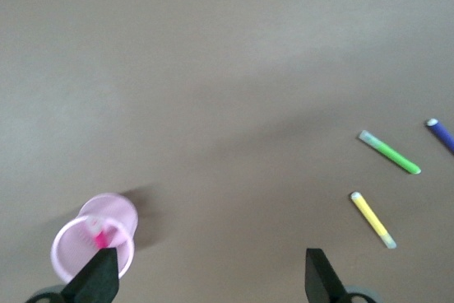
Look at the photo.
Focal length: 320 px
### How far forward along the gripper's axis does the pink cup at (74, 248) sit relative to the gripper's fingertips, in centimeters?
24.3 cm

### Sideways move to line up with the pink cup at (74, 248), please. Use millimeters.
left by 198 mm

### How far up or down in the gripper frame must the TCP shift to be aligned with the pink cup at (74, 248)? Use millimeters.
down by 92 mm

